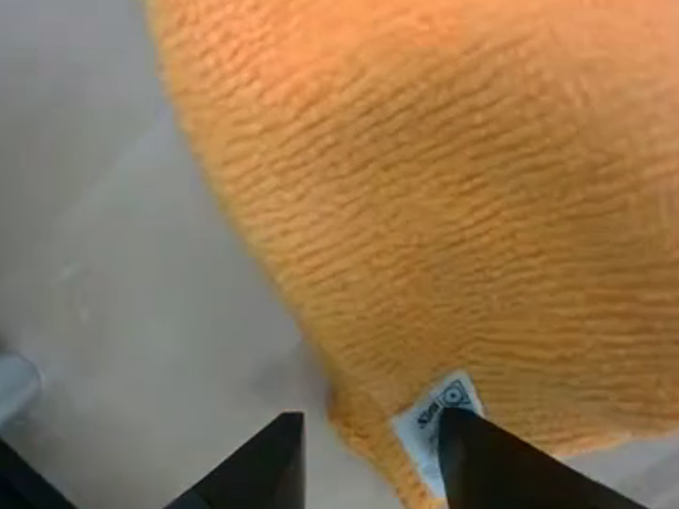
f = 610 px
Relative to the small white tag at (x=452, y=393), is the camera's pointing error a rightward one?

no

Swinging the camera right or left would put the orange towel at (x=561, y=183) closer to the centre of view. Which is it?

right

